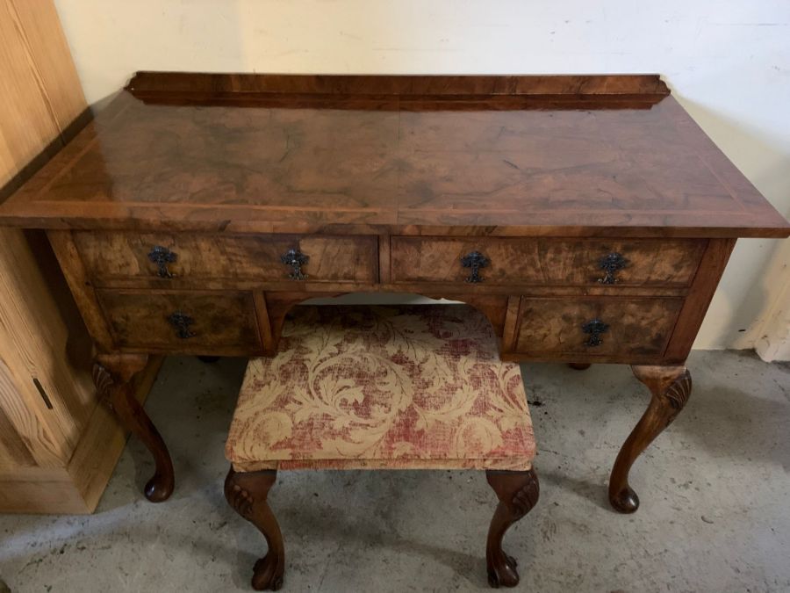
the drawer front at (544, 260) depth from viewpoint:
1.30 metres
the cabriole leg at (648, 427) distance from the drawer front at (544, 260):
0.46 metres
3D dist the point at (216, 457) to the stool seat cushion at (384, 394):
0.59 metres
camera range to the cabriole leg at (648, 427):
1.54 metres
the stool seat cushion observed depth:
1.44 metres
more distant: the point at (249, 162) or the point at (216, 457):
the point at (216, 457)
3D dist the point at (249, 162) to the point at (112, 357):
0.43 metres
